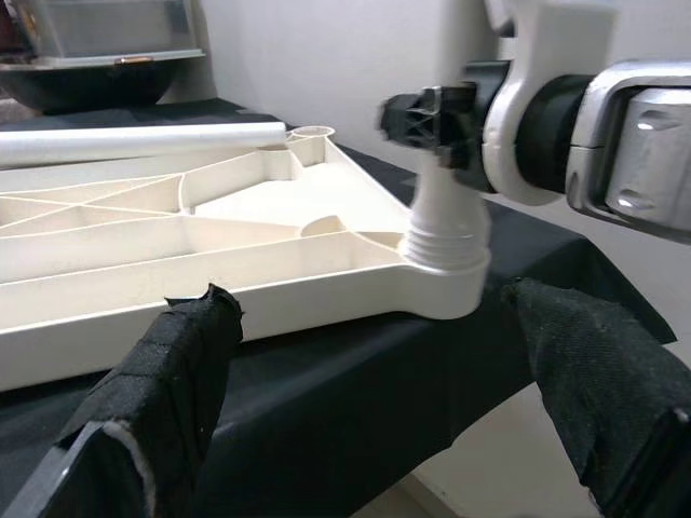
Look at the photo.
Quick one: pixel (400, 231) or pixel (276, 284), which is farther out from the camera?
pixel (400, 231)
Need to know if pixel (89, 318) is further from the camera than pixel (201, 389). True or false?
True
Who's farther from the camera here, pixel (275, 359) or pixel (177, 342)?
pixel (275, 359)
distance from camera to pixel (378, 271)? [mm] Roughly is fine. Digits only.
288
